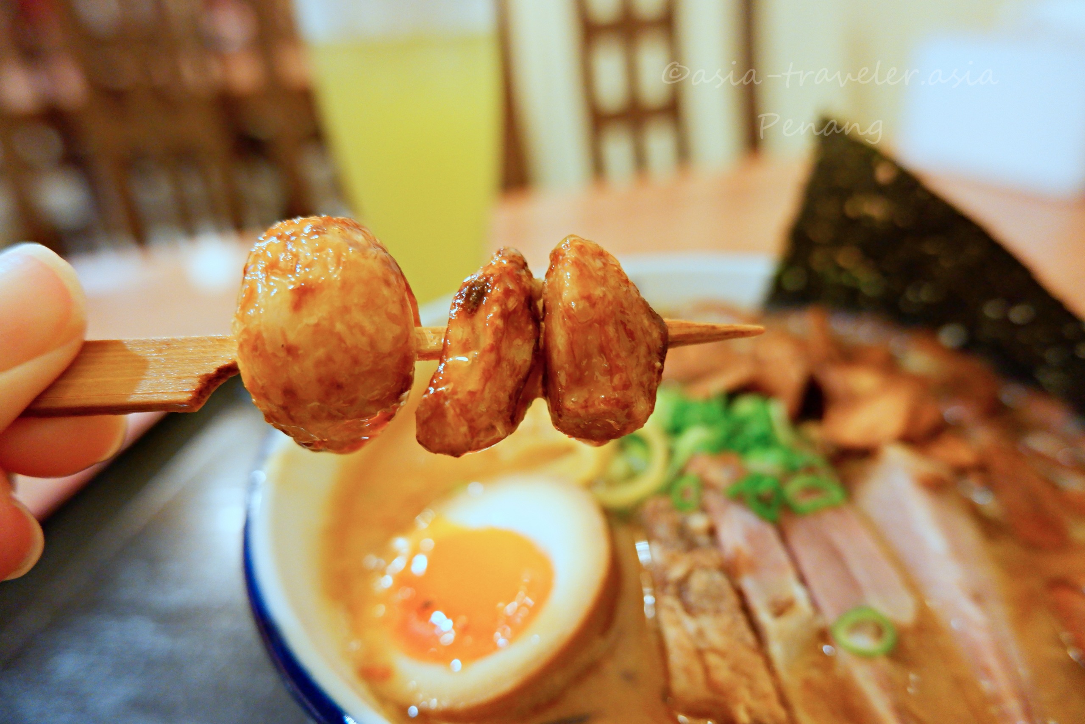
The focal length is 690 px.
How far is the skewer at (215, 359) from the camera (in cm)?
9.1
